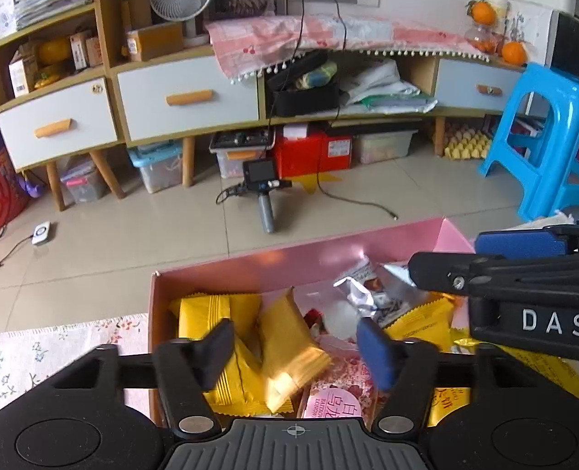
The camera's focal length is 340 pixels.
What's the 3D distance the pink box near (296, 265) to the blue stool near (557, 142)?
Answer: Measured point to point, the pink box near (296, 265) and the blue stool near (557, 142) are 92.3 cm apart.
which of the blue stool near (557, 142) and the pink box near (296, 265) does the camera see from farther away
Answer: Depth comparison of the blue stool near (557, 142) and the pink box near (296, 265): the farther is the blue stool.
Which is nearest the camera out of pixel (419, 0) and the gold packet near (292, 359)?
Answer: Looking at pixel (419, 0) and the gold packet near (292, 359), the camera sits closer to the gold packet near (292, 359).
